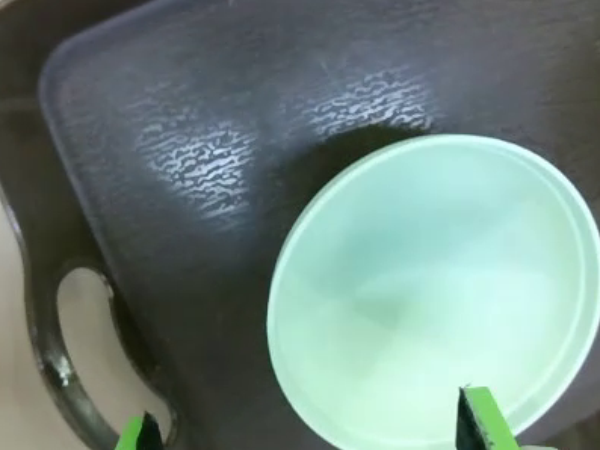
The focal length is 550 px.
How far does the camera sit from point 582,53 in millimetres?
217

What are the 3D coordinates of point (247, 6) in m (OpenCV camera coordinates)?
(-0.018, -0.079, 0.186)

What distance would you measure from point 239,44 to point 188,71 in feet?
0.069

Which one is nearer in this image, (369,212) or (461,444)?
(461,444)

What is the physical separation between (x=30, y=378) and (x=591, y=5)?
29.6 centimetres

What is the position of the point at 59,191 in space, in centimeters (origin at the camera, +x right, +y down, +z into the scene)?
(-8.8, -1.2, 18.8)

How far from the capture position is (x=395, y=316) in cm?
19.7

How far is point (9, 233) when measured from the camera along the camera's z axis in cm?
18.8

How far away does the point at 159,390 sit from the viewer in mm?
215

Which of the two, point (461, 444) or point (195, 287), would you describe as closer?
point (461, 444)

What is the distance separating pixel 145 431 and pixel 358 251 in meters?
0.097

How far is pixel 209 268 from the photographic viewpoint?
0.207m

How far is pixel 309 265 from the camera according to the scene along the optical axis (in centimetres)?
18.7

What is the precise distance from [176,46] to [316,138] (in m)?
0.062

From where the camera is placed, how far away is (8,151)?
179 mm

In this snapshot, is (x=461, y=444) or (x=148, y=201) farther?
(x=148, y=201)

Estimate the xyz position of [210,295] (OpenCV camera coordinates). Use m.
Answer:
(-0.034, 0.027, 0.210)

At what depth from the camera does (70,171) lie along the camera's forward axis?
0.616ft

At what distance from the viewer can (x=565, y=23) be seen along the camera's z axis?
0.213 m

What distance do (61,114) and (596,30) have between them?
23.1cm

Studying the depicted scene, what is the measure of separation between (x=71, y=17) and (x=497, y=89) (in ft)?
0.550
